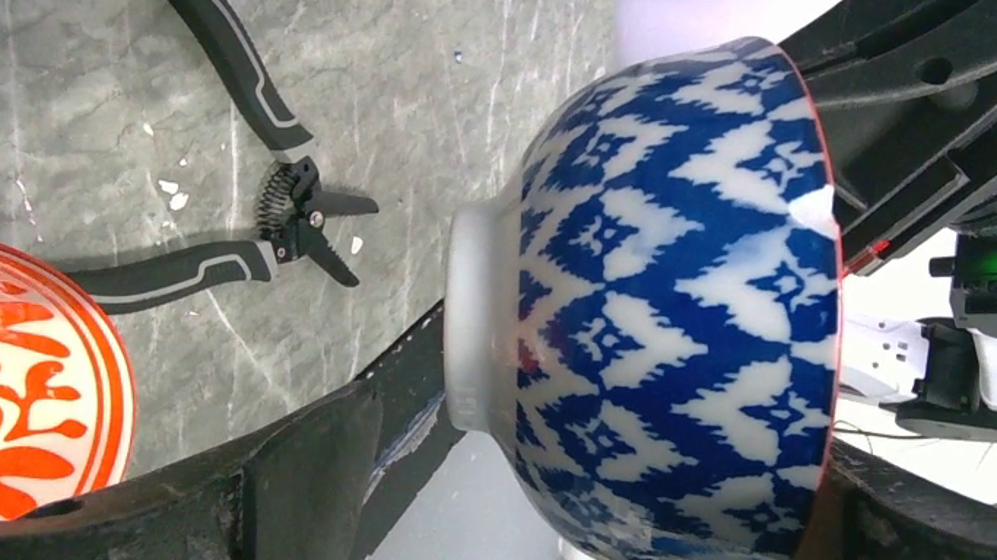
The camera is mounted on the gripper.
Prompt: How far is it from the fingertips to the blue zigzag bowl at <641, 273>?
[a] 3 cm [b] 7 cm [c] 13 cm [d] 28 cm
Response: [b] 7 cm

